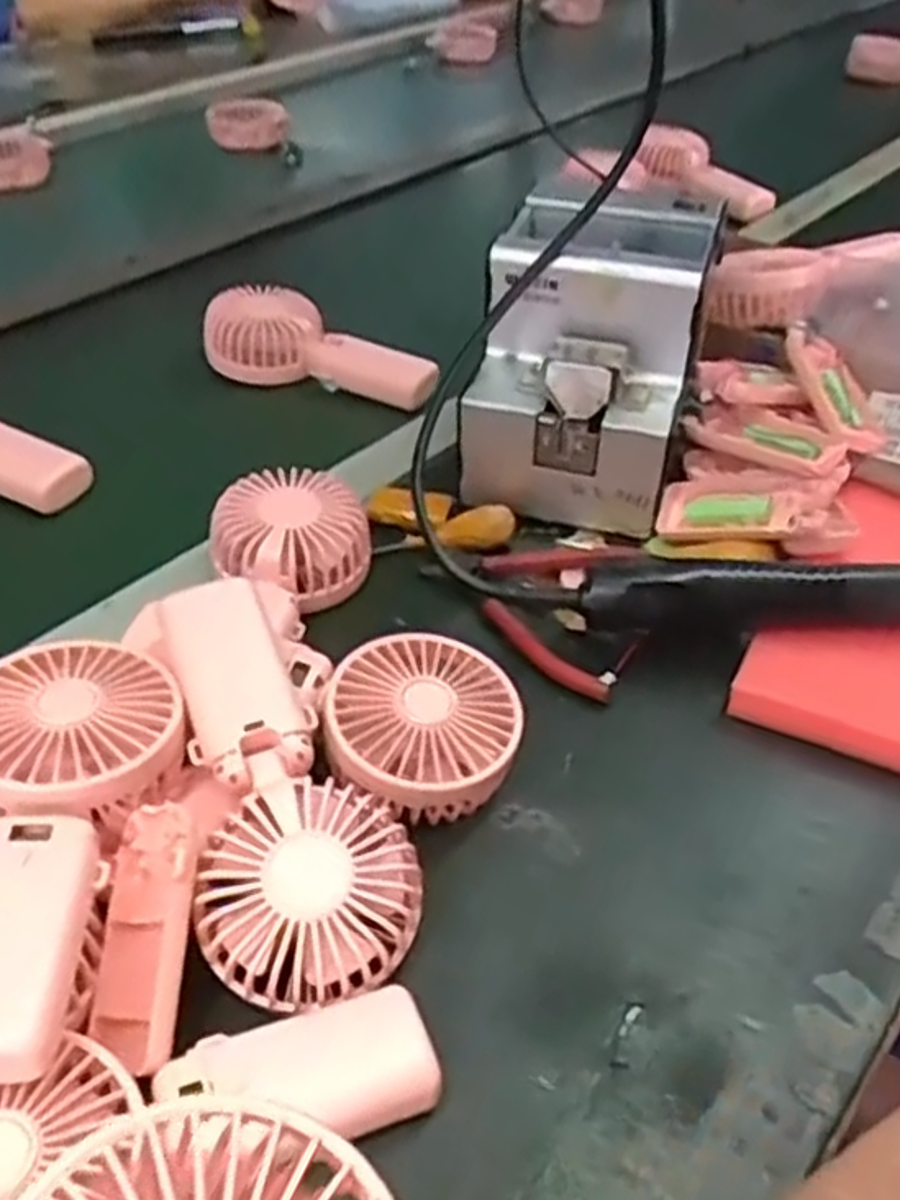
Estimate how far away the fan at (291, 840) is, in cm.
41.7
